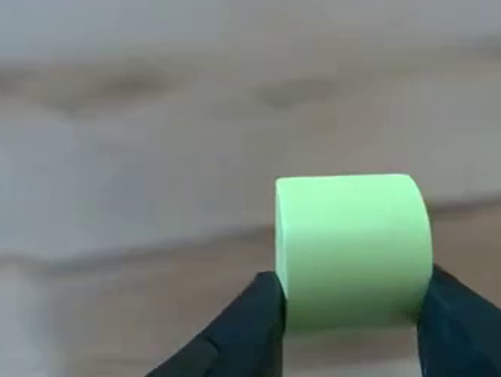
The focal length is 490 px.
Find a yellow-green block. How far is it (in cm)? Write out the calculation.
Position in the image: (354, 241)
Edges: (351, 177), (356, 327)
Span in the image = sqrt((356 - 351)**2 + (327 - 177)**2) = 150 px
Physical span ~ 3.0 cm
Depth = focal length * physical span / span in the image = 490 * 3.0 / 150 = 9.8 cm
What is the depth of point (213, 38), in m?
0.11
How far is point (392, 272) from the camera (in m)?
0.09
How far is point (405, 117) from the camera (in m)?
0.12
